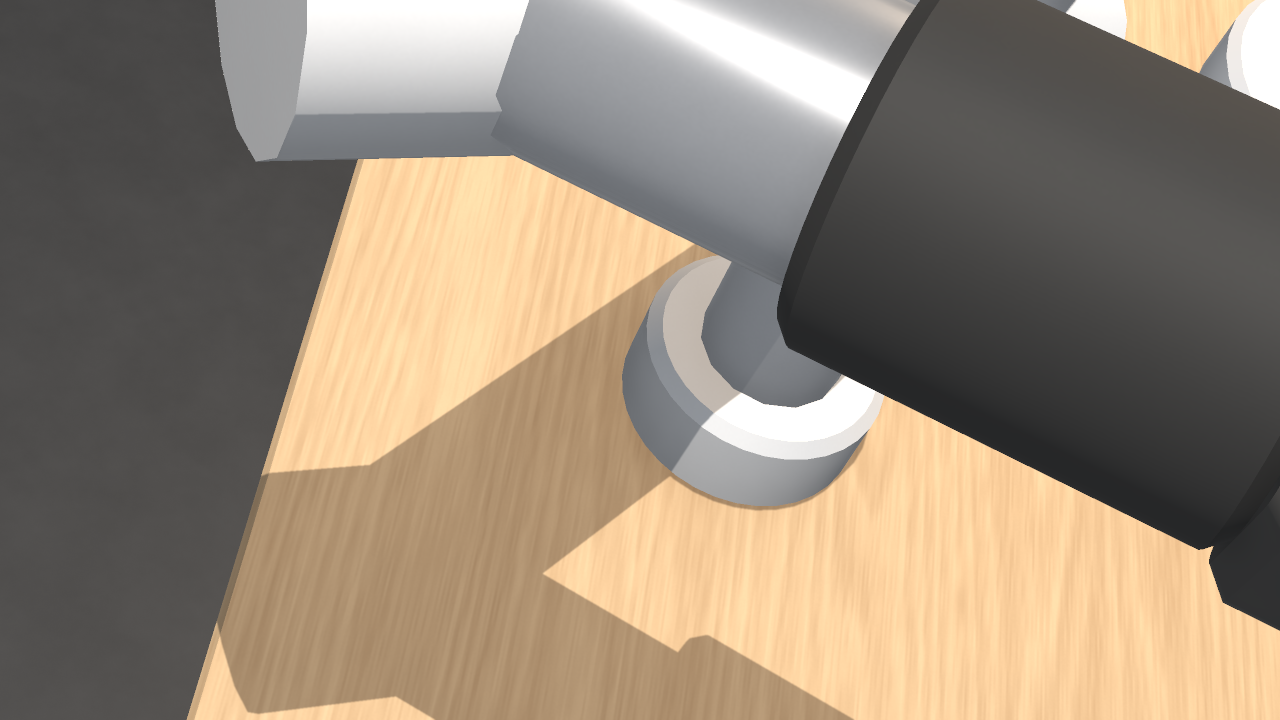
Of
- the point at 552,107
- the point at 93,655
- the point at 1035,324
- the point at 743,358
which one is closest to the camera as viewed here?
the point at 1035,324

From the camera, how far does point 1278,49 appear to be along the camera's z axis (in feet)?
2.753

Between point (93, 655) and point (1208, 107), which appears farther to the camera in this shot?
point (93, 655)

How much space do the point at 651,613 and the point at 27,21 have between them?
1.391m

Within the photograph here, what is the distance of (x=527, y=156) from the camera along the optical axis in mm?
329

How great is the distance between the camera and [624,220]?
2.397 ft

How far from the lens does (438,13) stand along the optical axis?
305mm

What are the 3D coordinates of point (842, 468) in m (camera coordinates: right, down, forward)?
(0.065, 0.035, 0.684)

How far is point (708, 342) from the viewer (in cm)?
65.8

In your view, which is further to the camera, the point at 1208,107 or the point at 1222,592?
the point at 1222,592

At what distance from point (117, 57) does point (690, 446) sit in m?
1.339

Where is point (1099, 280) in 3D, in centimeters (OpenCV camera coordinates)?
(6.2, -1.1, 28.6)

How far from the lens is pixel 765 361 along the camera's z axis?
64.1 centimetres

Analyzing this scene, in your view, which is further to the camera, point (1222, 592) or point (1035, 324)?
point (1222, 592)

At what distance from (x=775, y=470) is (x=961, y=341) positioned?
0.360m

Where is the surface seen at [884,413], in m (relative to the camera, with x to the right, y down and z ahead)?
(0.082, 0.018, 0.714)

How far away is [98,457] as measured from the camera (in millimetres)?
1631

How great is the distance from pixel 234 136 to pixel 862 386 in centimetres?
127.8

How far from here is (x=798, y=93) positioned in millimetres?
302

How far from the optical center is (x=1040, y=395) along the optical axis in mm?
295

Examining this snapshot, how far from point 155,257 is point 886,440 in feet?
3.810

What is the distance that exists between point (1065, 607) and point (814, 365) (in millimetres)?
125

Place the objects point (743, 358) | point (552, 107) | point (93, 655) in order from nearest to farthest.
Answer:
point (552, 107) → point (743, 358) → point (93, 655)
